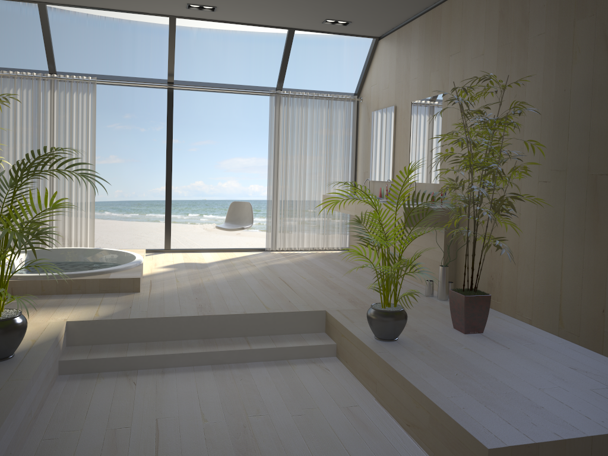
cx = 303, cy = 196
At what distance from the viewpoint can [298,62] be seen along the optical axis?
55.6 feet

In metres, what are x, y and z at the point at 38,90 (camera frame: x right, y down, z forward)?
(-3.06, -1.22, 6.05)

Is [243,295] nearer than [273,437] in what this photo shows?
No

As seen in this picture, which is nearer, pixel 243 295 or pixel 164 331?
pixel 164 331

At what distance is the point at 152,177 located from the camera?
16368 mm

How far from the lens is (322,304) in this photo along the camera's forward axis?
419cm

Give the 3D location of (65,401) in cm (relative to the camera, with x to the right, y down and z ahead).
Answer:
(-133, 114, 292)

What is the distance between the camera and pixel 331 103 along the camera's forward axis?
6.97 metres

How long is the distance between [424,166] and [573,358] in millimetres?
2630

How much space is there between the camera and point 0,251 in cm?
271

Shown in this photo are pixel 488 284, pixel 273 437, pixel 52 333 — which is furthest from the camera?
pixel 488 284

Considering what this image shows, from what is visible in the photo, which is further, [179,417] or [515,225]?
[515,225]

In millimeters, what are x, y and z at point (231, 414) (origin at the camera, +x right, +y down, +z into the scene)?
(-388, 1173, 2824)

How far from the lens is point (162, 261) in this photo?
5.96 meters

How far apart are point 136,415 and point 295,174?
442cm

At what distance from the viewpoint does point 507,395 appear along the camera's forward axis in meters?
2.54

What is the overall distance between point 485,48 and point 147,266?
394cm

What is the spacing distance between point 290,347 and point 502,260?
5.87 ft

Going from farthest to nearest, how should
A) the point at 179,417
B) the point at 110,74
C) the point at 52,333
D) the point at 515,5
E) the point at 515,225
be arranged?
the point at 110,74 → the point at 515,5 → the point at 515,225 → the point at 52,333 → the point at 179,417

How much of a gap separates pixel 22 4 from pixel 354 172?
12.2 m

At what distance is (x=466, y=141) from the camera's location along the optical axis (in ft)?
11.5

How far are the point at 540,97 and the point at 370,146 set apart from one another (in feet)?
10.3

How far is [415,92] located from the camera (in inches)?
219
